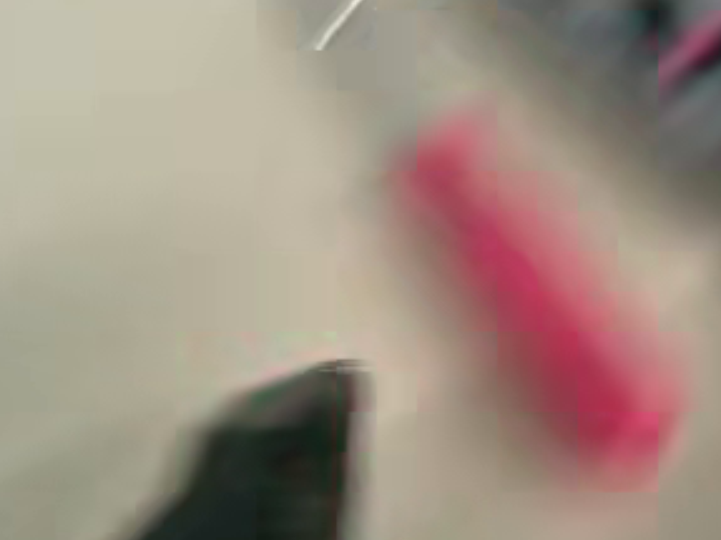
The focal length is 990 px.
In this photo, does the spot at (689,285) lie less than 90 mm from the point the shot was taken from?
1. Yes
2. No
2
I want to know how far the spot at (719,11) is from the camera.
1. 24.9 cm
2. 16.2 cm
1
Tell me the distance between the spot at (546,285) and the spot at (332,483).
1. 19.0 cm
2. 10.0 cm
2
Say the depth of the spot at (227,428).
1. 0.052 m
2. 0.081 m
2
